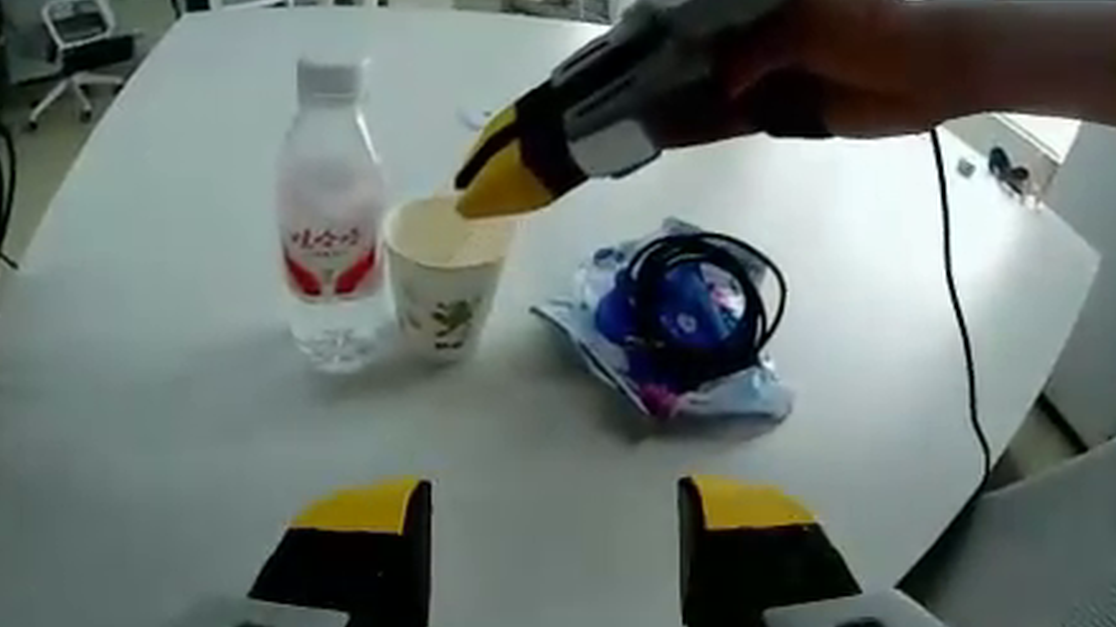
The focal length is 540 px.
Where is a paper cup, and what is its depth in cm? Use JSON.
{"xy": [457, 277], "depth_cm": 26.4}
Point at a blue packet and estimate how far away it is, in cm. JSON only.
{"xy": [701, 300], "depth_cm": 36.1}
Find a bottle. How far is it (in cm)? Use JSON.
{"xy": [328, 189], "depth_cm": 21.5}
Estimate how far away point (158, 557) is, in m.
0.162
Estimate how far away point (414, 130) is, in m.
0.548
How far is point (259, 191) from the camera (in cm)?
40.1
